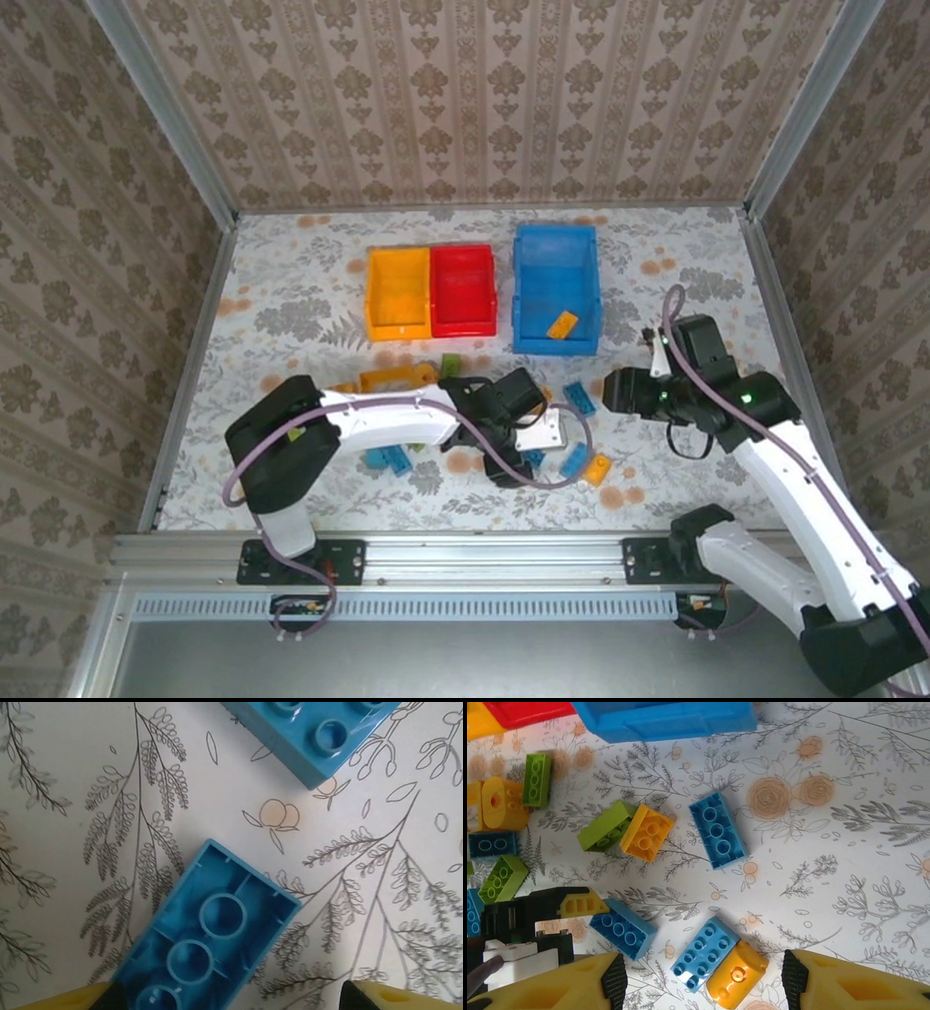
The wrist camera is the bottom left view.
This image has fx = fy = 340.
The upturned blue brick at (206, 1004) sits 1cm from the gripper's fingertips.
